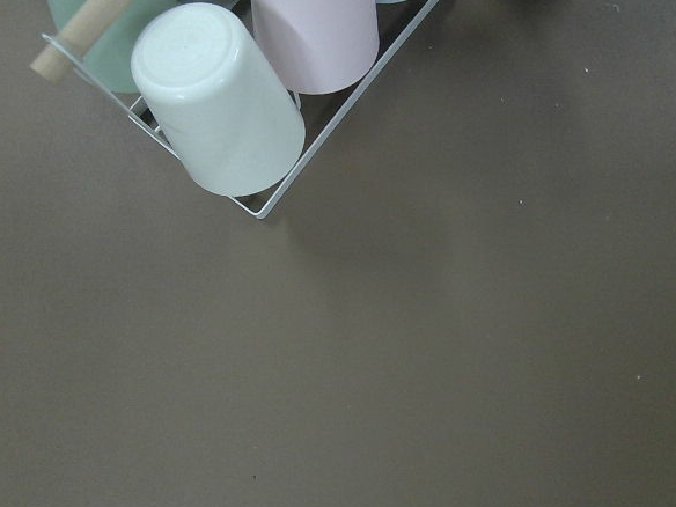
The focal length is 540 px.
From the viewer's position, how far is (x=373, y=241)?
39.0cm

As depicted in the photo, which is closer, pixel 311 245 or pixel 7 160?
pixel 311 245

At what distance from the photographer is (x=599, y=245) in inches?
14.72

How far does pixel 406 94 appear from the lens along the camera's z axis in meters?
0.403

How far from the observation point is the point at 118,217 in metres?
0.411

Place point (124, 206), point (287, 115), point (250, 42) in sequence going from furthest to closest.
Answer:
point (124, 206) > point (287, 115) > point (250, 42)

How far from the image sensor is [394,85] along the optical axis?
40.5cm

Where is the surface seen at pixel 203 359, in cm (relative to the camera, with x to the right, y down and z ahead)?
(-9.7, 7.6, 38.9)

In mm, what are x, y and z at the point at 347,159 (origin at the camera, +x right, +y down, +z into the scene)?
(7, -70, 401)

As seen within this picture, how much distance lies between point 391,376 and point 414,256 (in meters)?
0.086

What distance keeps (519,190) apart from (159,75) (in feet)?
0.839

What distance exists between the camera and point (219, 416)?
0.382 m

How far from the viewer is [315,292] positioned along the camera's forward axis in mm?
389

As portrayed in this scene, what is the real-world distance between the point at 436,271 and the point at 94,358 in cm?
25.7

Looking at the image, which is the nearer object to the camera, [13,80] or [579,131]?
[579,131]

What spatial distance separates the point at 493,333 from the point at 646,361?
0.333 ft

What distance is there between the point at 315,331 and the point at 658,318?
234 mm

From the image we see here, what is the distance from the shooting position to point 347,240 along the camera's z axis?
392 mm

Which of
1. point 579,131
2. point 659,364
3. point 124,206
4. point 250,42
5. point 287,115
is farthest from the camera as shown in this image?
point 124,206

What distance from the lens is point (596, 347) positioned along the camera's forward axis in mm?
364

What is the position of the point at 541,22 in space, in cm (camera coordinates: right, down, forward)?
(15.3, -17.4, 40.1)

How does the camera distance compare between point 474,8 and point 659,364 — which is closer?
point 659,364

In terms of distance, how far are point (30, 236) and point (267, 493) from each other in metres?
0.263
